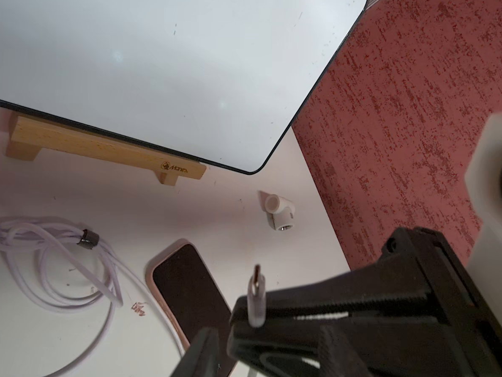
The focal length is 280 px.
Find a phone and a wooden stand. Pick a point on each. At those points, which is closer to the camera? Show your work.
Phone: at (180, 282), depth ≈ 33.2 cm
Wooden stand: at (34, 134), depth ≈ 23.1 cm
Comparison: 23.1 < 33.2
Closer to the camera: wooden stand
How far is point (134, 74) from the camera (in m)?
0.269
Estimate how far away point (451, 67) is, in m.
0.675
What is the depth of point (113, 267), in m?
0.287
